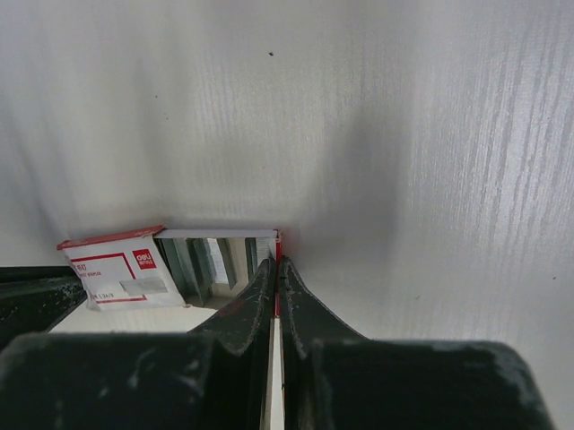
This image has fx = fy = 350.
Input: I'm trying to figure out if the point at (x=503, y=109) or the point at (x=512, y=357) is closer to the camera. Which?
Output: The point at (x=512, y=357)
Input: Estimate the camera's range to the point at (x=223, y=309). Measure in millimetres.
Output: 91 millimetres
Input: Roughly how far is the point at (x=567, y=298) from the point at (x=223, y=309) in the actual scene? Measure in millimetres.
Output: 113 millimetres
